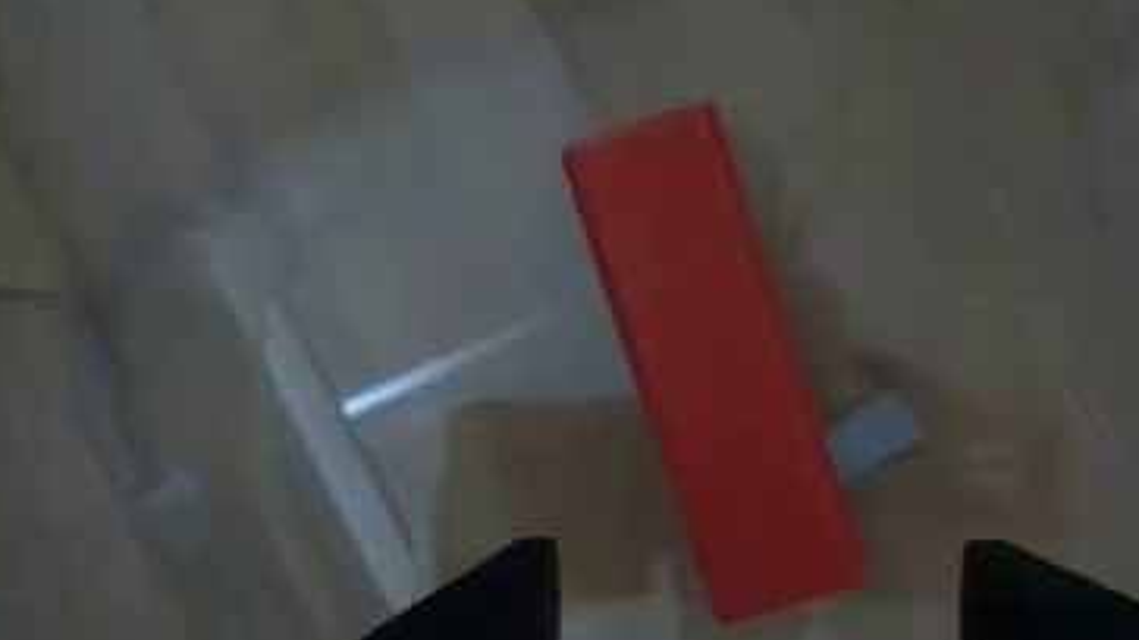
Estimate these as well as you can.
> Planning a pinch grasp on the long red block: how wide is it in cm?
2.3 cm
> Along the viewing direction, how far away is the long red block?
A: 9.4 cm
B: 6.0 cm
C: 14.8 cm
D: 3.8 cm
C
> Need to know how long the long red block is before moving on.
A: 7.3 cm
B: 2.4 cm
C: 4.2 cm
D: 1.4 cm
A
